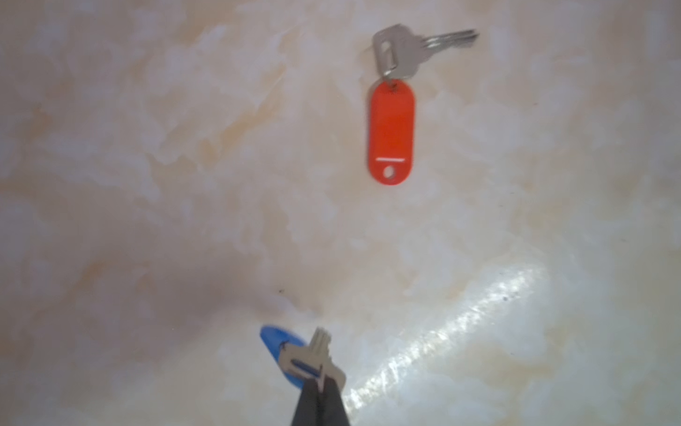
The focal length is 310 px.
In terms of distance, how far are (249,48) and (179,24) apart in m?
0.036

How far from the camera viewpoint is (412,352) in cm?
16.4

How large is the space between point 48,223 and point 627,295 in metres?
0.298

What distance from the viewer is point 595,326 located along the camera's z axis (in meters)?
0.176

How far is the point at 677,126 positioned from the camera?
181mm

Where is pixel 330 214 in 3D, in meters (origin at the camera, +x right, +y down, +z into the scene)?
(-0.006, 0.001, 0.160)

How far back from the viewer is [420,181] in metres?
0.165

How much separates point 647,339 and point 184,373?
0.793ft

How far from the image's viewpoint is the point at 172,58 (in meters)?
0.151

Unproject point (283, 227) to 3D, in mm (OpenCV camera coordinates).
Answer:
(-29, 7, 157)

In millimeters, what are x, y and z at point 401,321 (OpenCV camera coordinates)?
(30, 52, 164)

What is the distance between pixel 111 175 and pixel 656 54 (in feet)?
0.942

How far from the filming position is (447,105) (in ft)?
0.547

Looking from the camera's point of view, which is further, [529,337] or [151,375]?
[529,337]

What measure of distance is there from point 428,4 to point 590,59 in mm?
90

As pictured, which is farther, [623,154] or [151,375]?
[623,154]

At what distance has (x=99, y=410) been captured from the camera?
0.478 ft

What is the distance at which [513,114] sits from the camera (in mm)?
171

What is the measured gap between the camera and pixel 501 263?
0.170 metres

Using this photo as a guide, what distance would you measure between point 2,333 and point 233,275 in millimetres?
115
